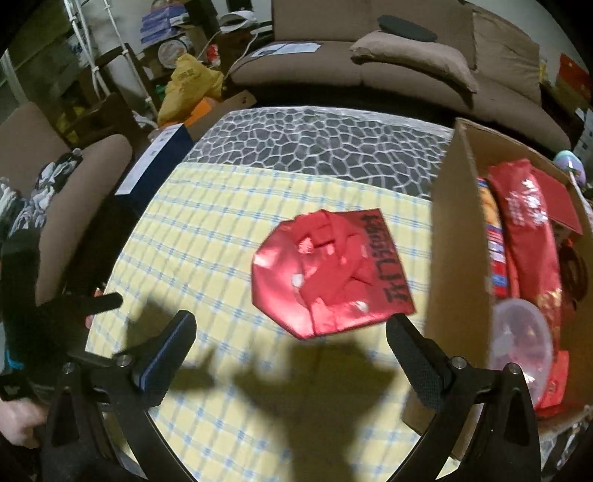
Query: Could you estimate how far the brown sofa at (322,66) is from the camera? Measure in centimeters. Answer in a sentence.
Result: The depth of the brown sofa at (322,66) is 75.9 centimeters.
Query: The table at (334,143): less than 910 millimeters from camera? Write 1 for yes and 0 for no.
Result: 1
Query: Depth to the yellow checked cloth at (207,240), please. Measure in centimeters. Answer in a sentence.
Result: Seen from the camera, the yellow checked cloth at (207,240) lies at a depth of 32.7 centimeters.
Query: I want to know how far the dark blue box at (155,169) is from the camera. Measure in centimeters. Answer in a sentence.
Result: Seen from the camera, the dark blue box at (155,169) lies at a depth of 73.1 centimeters.
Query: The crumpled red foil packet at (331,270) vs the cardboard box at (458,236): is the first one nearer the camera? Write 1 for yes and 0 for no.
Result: 0
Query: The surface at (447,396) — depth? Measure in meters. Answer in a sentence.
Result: The estimated depth of the surface at (447,396) from the camera is 0.049 meters.
